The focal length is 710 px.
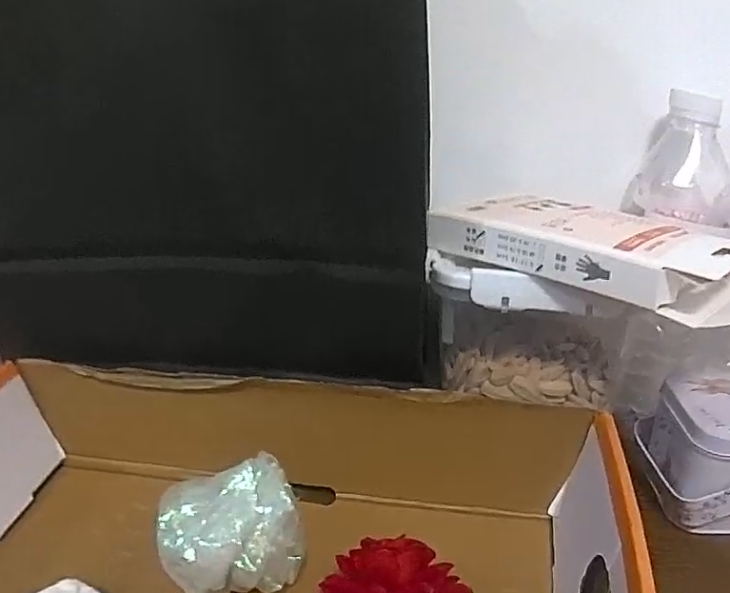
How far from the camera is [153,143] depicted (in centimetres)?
34.9

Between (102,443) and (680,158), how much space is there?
0.386m

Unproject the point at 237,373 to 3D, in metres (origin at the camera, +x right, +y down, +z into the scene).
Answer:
(-0.069, 0.041, 0.378)

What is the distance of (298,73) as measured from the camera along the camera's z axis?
0.325m

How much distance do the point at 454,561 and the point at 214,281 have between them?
0.189 meters

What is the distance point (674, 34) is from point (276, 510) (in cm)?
36.7

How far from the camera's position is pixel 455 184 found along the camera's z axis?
452 mm

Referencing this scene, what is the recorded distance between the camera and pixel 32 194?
14.37 inches

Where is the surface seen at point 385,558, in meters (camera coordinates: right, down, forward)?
(0.009, 0.105, 0.271)

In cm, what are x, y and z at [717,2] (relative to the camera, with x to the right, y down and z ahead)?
(22.0, -20.0, 38.4)

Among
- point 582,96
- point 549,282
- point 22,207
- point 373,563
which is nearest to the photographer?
point 373,563

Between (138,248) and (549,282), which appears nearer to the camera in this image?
(549,282)

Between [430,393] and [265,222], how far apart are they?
11.9 cm

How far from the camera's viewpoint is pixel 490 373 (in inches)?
14.93

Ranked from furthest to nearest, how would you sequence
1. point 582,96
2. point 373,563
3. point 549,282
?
point 582,96, point 549,282, point 373,563

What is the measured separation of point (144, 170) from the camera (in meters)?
0.354

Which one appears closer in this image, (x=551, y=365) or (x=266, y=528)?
(x=266, y=528)

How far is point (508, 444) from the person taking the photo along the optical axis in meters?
0.345

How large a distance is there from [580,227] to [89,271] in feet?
0.857

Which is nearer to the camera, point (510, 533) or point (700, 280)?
point (700, 280)

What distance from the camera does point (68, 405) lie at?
382 millimetres

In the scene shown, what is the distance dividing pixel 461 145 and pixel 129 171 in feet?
0.669

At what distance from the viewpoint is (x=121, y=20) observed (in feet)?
1.083
